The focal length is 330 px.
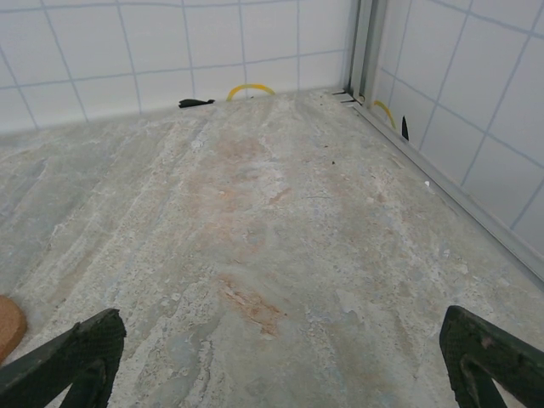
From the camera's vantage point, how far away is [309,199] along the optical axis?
0.941ft

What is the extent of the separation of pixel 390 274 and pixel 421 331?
0.042m

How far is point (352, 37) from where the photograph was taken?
0.474m

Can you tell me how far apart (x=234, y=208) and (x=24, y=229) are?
0.553 feet

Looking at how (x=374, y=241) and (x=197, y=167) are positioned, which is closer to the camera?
(x=374, y=241)

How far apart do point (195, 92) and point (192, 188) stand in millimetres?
218

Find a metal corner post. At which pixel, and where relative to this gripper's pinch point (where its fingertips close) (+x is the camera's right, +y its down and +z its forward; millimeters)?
[367,51], offset (127, -249, 367)

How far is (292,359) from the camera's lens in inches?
7.24

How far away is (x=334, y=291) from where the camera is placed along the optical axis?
0.711ft

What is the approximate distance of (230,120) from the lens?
397mm

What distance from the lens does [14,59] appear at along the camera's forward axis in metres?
0.378

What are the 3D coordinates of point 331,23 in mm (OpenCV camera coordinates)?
(78, -250, 456)

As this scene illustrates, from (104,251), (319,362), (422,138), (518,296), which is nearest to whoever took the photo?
(319,362)

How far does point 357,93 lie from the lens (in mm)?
498

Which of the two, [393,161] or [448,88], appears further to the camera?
[448,88]

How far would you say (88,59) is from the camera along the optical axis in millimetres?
400

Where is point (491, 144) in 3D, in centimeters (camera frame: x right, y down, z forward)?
(20.8, -5.8, 31.6)

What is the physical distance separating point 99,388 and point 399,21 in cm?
47.2
